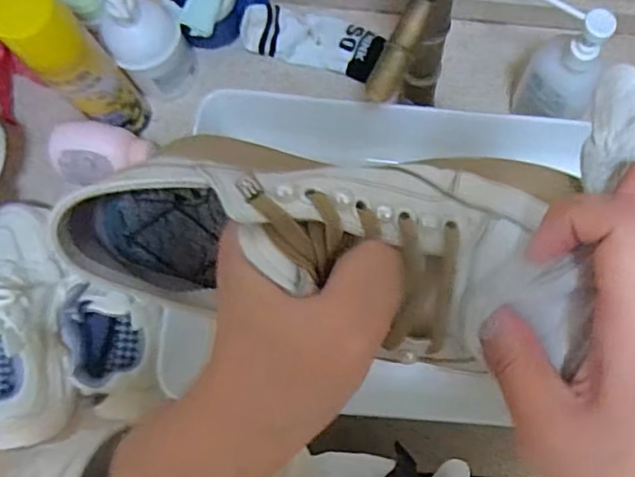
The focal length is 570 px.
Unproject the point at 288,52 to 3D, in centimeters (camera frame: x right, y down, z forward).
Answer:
(-2.8, -22.8, 74.5)

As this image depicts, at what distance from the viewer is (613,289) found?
0.175 m

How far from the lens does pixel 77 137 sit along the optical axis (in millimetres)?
705

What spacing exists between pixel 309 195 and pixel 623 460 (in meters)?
0.140

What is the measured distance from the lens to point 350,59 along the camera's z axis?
0.741m

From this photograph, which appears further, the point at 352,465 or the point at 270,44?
the point at 270,44

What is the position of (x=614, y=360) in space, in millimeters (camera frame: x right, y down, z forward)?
(100, 40, 176)

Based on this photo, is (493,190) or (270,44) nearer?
(493,190)

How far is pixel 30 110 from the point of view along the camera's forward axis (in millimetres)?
799

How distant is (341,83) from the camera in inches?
29.51

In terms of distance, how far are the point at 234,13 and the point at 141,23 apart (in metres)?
0.118

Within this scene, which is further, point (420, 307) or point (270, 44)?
point (270, 44)

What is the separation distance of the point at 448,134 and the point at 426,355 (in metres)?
0.447

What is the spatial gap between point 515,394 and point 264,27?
61.9cm

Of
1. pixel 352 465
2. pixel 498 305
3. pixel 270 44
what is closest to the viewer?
pixel 498 305

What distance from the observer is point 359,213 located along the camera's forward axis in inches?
8.10

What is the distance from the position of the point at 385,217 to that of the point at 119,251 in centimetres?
14.5

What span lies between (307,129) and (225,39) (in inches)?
7.84

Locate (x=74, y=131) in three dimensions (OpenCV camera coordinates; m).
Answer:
(-0.261, -0.116, 0.703)

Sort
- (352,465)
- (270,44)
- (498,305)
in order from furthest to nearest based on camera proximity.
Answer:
1. (270,44)
2. (352,465)
3. (498,305)

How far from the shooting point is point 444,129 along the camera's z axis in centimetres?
63.2

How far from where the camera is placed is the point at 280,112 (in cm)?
62.6

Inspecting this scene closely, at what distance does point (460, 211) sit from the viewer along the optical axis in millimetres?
216
